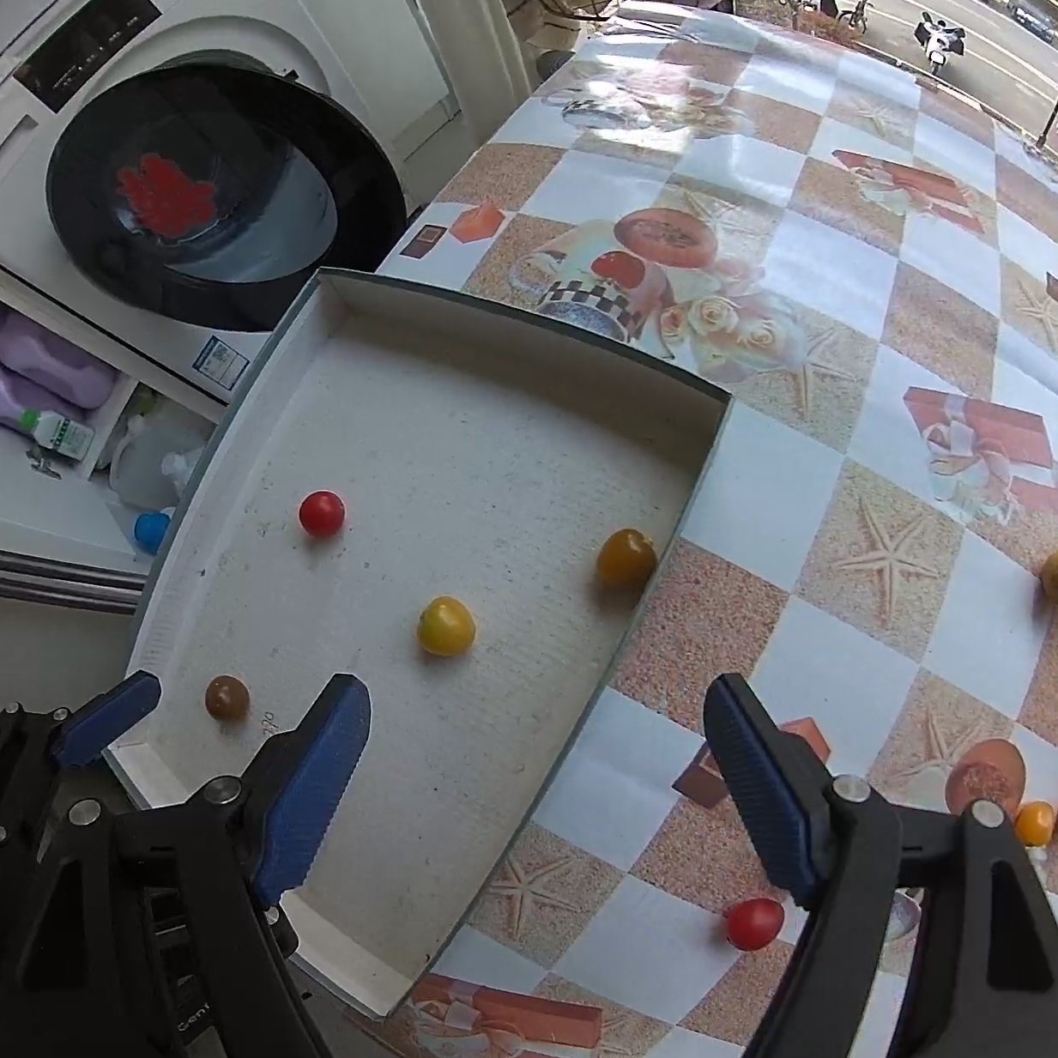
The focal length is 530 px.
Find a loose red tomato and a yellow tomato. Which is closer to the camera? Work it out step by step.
Loose red tomato: pixel (755, 922), depth ≈ 14.7 cm
Yellow tomato: pixel (446, 626), depth ≈ 18.8 cm
Depths: 14.7 < 18.8
Answer: loose red tomato
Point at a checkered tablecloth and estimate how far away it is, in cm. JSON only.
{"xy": [875, 440], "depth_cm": 18.6}
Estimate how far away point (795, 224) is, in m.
0.212
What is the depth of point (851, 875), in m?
0.052
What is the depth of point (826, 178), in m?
0.213
